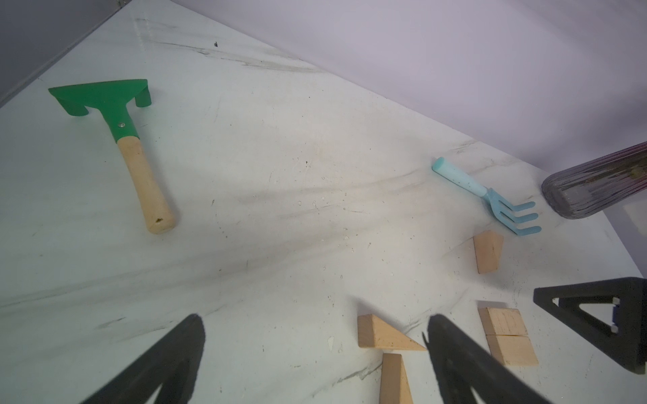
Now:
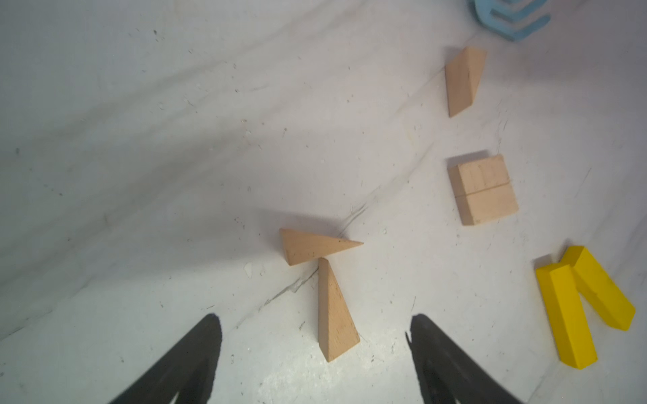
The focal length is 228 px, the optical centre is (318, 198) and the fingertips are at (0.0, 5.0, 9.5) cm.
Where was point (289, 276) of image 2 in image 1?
[359, 362]
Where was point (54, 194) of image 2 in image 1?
[222, 235]
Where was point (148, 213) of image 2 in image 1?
[273, 270]
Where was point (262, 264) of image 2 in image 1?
[341, 343]
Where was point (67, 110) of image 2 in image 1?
[248, 187]
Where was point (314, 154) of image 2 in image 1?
[387, 267]
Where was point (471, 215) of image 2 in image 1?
[501, 354]
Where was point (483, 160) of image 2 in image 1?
[505, 310]
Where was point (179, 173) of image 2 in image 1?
[299, 249]
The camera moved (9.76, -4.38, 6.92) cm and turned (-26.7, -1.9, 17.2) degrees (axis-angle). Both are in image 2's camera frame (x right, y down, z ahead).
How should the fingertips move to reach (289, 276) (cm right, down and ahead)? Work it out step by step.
Match in image 1: (359, 362)
Lens distortion: small
Without the rotation = (359, 362) rotated by (26.7, 1.9, -17.2) degrees = (384, 220)
Disparity in x = 384 - 289 = 95 px
Pixels from centre = 384 - 318 = 66 px
Depth = (focal length × move right - pixels from centre × move ahead) / disparity = (228 × 9.76 - 66 × 6.92) / 95 = (2225.28 - 456.72) / 95 = 1768.56 / 95 = 18.6 cm
Right of the camera ≈ -2.4 cm
Down from the camera ≈ 5.9 cm
Offset = (right, down, depth) - fingertips = (-2.4, 5.9, 18.6) - (0.0, 5.0, 9.5) = (-2.4, 0.9, 9.1) cm
Would the fingertips close on that exact spot? no
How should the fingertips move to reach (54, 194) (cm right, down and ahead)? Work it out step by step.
Match in image 1: (222, 235)
Lens distortion: small
Without the rotation = (222, 235) rotated by (26.7, 1.9, -17.2) degrees = (229, 154)
Disparity in x = 229 - 54 = 175 px
Pixels from centre = 229 - 318 = -89 px
Depth = (focal length × move right - pixels from centre × move ahead) / disparity = (228 × 9.76 - (-89) × 6.92) / 175 = (2225.28 - (-615.88)) / 175 = 2841.16 / 175 = 16.2 cm
Right of the camera = (x - centre x) × depth / focal length = (54 - 318) × 16.2 / 228 = -18.8 cm
Down from the camera = (y - centre y) × depth / focal length = (194 - 198) × 16.2 / 228 = -0.3 cm
Offset = (right, down, depth) - fingertips = (-18.8, -0.3, 16.2) - (0.0, 5.0, 9.5) = (-18.8, -5.3, 6.7) cm
Would the fingertips close on that exact spot? no
